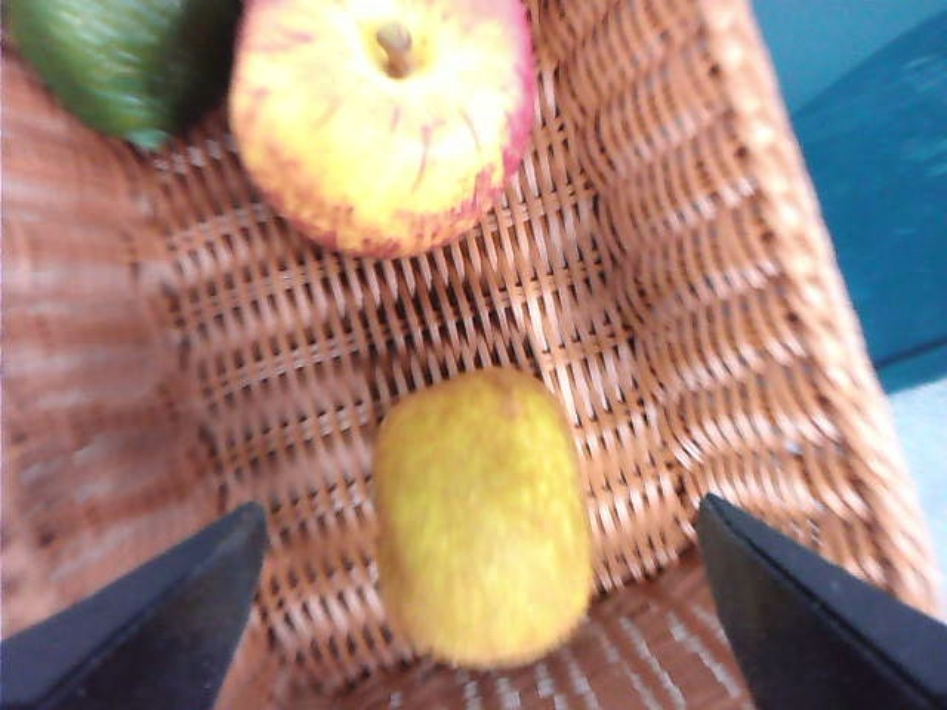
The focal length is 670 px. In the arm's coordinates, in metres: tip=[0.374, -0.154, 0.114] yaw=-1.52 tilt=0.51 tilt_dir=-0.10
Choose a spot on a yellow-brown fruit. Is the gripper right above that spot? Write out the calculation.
Yellow-brown fruit: at (475, 502)
Going straight down, the gripper lands at: (479, 506)
Gap right in the picture ≈ -0.001 m
Gap up in the picture ≈ 0.001 m
Picture right, in the arm's axes = (cos(yaw), sin(yaw)) = (cos(-1.52), sin(-1.52)) = (0.051, -0.999)
Picture up, in the arm's axes = (-sin(yaw), cos(yaw)) = (0.999, 0.051)
Move = gap right × picture right + gap up × picture up = -0.001 × (0.051, -0.999) + 0.001 × (0.999, 0.051) = (0.001, 0.001) m
Target = tip + move = (0.374, -0.154) + (0.001, 0.001) = (0.375, -0.153) m
Length of the move = √(0.001² + 0.001²) = 0.001 m
Lined up (within 0.02 m)? 0.001 < 0.02, so yes
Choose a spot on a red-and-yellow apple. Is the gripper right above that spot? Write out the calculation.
Red-and-yellow apple: at (381, 117)
Going straight down, the gripper lands at: (479, 506)
Gap right in the picture ≈ -0.021 m
Gap up in the picture ≈ 0.080 m
Picture right, in the arm's axes = (cos(yaw), sin(yaw)) = (cos(-1.52), sin(-1.52)) = (0.051, -0.999)
Picture up, in the arm's axes = (-sin(yaw), cos(yaw)) = (0.999, 0.051)
Move = gap right × picture right + gap up × picture up = -0.021 × (0.051, -0.999) + 0.080 × (0.999, 0.051) = (0.079, 0.025) m
Target = tip + move = (0.374, -0.154) + (0.079, 0.025) = (0.453, -0.129) m
Length of the move = √(0.079² + 0.025²) = 0.083 m
Lined up (within 0.02 m)? 0.083 ≥ 0.02, so no
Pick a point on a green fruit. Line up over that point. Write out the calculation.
Green fruit: at (113, 61)
Going straight down, the gripper lands at: (479, 506)
Gap right in the picture ≈ -0.085 m
Gap up in the picture ≈ 0.103 m
Picture right, in the arm's axes = (cos(yaw), sin(yaw)) = (cos(-1.52), sin(-1.52)) = (0.051, -0.999)
Picture up, in the arm's axes = (-sin(yaw), cos(yaw)) = (0.999, 0.051)
Move = gap right × picture right + gap up × picture up = -0.085 × (0.051, -0.999) + 0.103 × (0.999, 0.051) = (0.099, 0.090) m
Target = tip + move = (0.374, -0.154) + (0.099, 0.090) = (0.473, -0.064) m
Length of the move = √(0.099² + 0.090²) = 0.134 m
Already lined up (within 0.02 m)? 0.134 ≥ 0.02, so no
